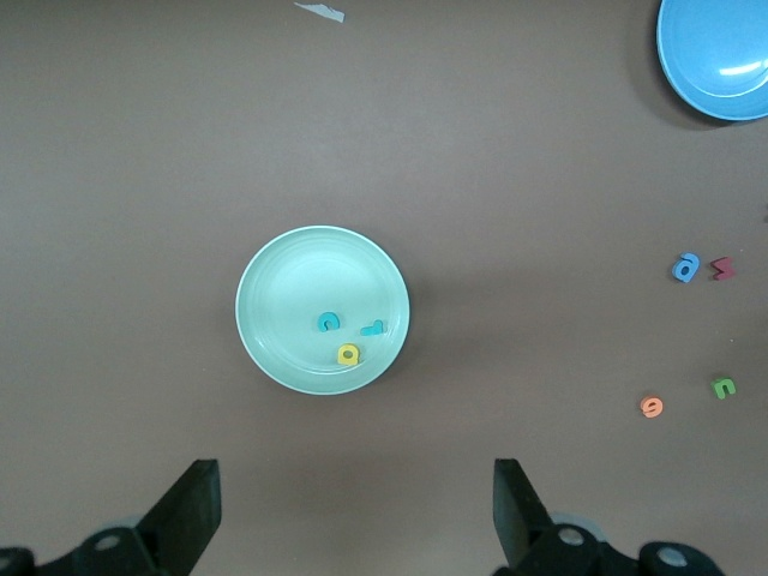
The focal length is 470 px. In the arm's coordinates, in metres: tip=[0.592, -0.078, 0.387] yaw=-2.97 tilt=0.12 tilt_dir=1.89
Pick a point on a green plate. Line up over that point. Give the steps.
Green plate: at (316, 270)
Spot straight below the gripper: (372, 277)
Error right in the picture ≈ -0.065 m
Error up in the picture ≈ 0.010 m
Picture right, in the arm's axes = (cos(yaw), sin(yaw)) = (cos(-2.97), sin(-2.97)) = (-0.985, -0.171)
Picture up, in the arm's axes = (-sin(yaw), cos(yaw)) = (0.171, -0.985)
Move = error right * picture right + error up * picture up = -0.065 * (-0.985, -0.171) + 0.010 * (0.171, -0.985) = (0.066, 0.001) m
Goal = tip + move = (0.592, -0.078) + (0.066, 0.001) = (0.658, -0.077) m
Distance to move = sqrt(0.066^2 + 0.001^2) = 0.066 m
Already lined up (within 0.02 m)? 0.066 >= 0.02, so no
